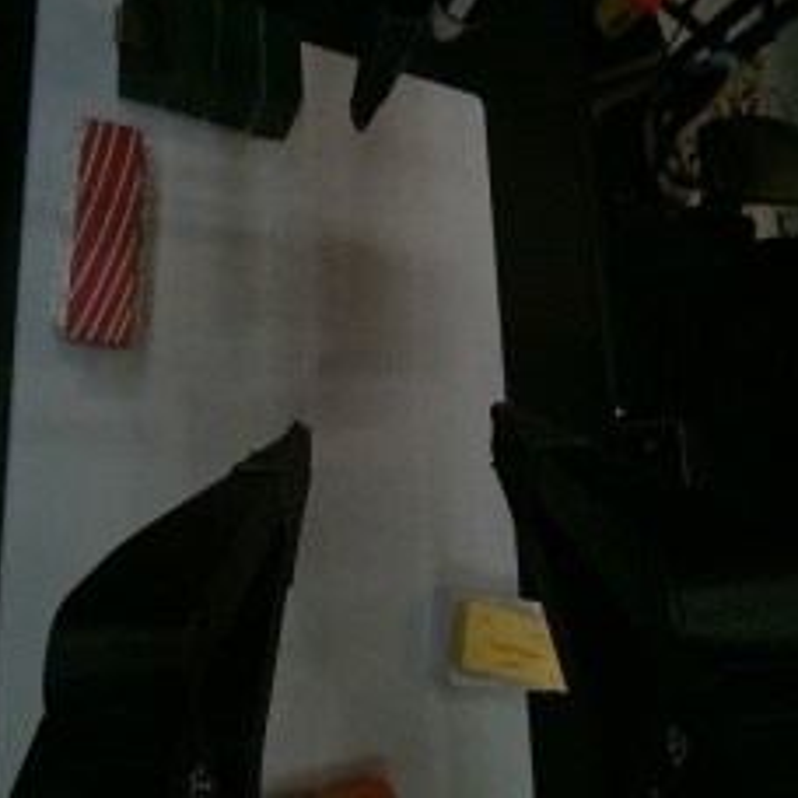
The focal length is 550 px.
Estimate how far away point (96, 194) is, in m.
0.262
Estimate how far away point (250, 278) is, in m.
0.319
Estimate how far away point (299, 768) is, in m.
0.290
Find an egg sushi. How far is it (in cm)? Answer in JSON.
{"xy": [509, 642], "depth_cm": 31.5}
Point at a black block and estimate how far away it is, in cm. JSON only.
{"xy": [204, 61], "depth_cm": 29.0}
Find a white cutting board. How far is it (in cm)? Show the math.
Pixel: (316, 323)
Opposite edges: (15, 381), (502, 381)
Size in pixels = 502 − 15 = 487 px
Physical size ≈ 29.1 cm
Depth = focal length × physical size ÷ size in pixels = 550 × 29.1 ÷ 487 = 32.9 cm
